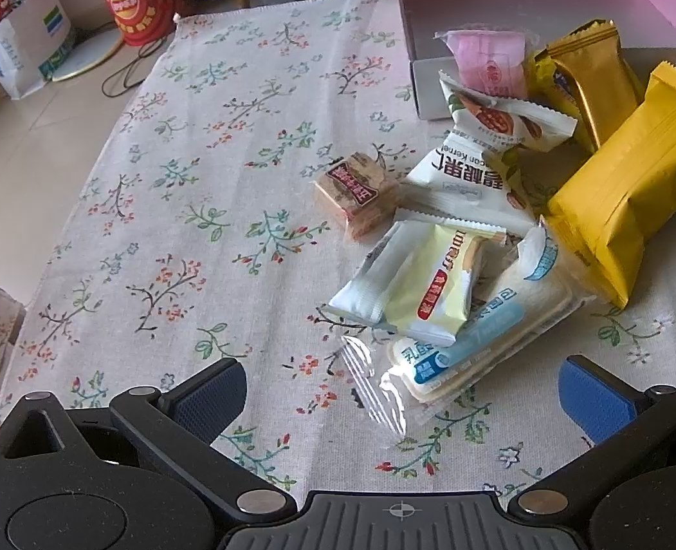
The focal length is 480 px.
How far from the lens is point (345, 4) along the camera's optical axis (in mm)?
414

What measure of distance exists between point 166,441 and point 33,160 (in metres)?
1.308

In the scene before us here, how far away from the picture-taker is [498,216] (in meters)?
0.233

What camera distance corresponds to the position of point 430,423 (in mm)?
194

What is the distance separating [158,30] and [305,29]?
102.4 cm

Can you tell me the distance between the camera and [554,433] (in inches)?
6.96

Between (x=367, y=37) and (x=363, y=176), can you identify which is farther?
(x=367, y=37)

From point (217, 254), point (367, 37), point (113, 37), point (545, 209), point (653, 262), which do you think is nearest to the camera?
point (653, 262)

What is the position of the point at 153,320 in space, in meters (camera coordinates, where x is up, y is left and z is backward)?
(-0.027, 0.106, -0.260)

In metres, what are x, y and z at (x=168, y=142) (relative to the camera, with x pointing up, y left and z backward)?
(0.101, 0.136, -0.353)

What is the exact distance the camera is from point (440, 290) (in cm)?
20.8

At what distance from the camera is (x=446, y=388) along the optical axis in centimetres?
18.7

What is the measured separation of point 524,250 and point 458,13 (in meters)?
0.266

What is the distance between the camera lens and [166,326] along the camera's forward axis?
0.838 feet

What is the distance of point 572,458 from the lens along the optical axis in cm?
16.9

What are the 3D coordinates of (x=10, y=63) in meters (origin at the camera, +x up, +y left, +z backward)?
(0.637, 1.081, -1.166)

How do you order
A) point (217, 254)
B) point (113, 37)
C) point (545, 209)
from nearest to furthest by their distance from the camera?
1. point (545, 209)
2. point (217, 254)
3. point (113, 37)

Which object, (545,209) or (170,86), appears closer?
(545,209)

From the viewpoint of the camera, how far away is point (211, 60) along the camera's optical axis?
0.411 meters

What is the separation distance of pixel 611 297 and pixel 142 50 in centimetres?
137.3

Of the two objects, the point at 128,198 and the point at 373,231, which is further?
the point at 128,198

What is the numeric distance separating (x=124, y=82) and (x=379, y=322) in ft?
3.919

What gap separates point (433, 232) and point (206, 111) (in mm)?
231
